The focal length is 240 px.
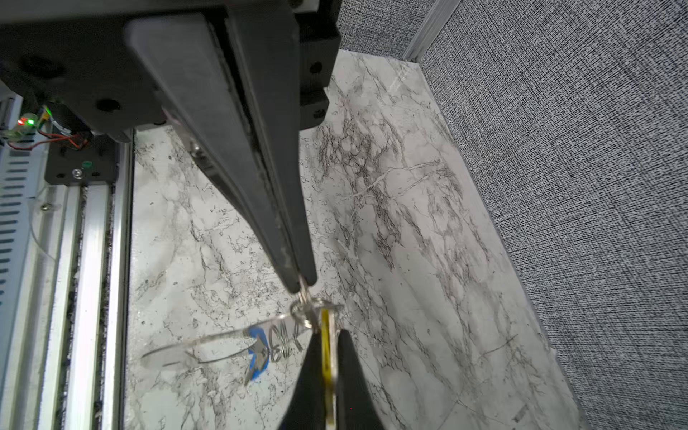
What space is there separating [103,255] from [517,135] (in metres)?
0.79

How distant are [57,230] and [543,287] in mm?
850

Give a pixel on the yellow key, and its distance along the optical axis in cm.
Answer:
(325,357), 7.7 cm

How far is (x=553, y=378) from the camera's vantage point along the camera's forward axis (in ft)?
1.53

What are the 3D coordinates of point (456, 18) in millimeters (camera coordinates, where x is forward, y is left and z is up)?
(661, -338, 484)

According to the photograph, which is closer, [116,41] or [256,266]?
[116,41]

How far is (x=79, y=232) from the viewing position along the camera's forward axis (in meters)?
0.31

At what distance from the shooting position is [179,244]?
33.8 cm

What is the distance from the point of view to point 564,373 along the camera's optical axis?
0.48m

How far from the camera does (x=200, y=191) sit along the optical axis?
1.237 feet

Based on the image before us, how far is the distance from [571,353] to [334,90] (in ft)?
2.40

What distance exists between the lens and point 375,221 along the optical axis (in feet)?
1.53

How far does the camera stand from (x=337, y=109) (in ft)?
1.81

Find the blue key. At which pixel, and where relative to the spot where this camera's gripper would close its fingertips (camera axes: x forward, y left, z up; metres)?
[260,359], offset (0.224, 0.096, -0.139)

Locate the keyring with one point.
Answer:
(223,337)

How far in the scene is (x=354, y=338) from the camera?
1.212 ft

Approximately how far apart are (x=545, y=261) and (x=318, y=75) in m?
0.65

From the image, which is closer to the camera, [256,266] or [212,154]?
[212,154]

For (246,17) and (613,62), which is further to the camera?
(613,62)

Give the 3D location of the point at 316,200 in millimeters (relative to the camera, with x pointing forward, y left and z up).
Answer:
(440, 32, 11)
